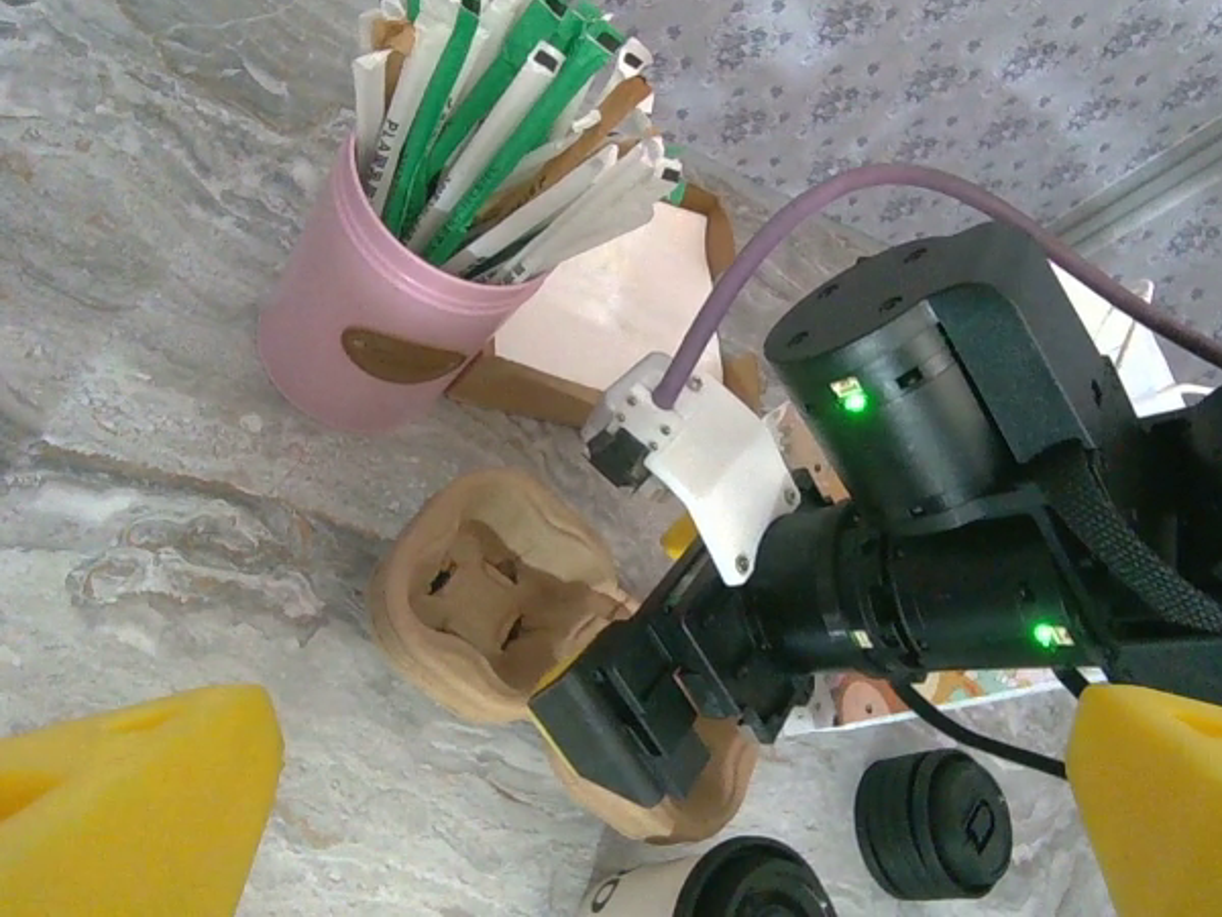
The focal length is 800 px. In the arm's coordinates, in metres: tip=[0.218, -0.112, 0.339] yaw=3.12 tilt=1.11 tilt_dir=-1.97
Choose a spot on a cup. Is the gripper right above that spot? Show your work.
Cup: pixel (369, 331)
Spot straight below the gripper: (202, 848)
Error right in the image ≈ -0.001 m
Error up in the image ≈ 0.203 m
Image right, in the arm's axes = (cos(yaw), sin(yaw)) = (cos(3.12), sin(3.12)) = (-1.000, 0.022)
Image up, in the arm's axes = (-sin(yaw), cos(yaw)) = (-0.022, -1.000)
Move = error right · image right + error up · image up = -0.001 · (-1.000, 0.022) + 0.203 · (-0.022, -1.000) = (-0.003, -0.203) m
New position = tip + move = (0.218, -0.112) + (-0.003, -0.203) = (0.215, -0.315) m
Length of the move = √((-0.003)² + (-0.203)²) = 0.203 m
Lined up (within 0.02 m)? 0.203 ≥ 0.02, so no
